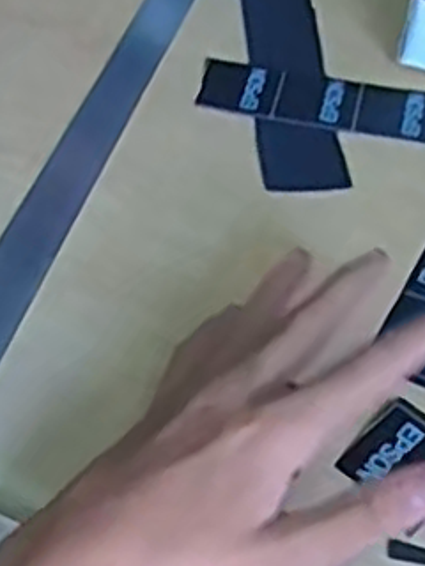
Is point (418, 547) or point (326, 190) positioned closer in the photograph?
point (418, 547)

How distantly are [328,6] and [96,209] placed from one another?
201mm

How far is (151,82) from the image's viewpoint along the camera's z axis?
1.733ft

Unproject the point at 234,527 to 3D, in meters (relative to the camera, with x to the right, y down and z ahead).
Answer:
(0.007, 0.078, 0.316)

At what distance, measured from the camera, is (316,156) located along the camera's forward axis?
19.46 inches

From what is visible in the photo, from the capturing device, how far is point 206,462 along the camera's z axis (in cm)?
32.3

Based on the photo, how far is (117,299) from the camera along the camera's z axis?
43.3 centimetres

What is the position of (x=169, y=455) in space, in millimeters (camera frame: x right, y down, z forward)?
(-14, 56, 324)

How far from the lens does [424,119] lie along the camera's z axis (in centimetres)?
51.6

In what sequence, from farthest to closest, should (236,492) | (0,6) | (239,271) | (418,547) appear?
(0,6) > (239,271) > (418,547) > (236,492)

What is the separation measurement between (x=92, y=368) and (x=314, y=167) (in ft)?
0.506

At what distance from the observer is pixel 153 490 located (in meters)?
0.318

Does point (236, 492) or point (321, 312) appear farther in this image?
point (321, 312)

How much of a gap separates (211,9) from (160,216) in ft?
0.535

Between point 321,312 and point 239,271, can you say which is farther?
point 239,271

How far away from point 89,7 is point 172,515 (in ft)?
1.127

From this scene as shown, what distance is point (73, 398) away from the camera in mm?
399

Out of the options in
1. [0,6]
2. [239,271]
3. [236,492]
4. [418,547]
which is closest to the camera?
[236,492]

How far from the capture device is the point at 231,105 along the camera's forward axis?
51.9 cm

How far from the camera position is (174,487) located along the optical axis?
1.046ft

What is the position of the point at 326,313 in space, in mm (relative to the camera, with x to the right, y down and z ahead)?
(41, 12, 370)

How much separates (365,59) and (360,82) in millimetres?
21

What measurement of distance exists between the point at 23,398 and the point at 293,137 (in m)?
0.195
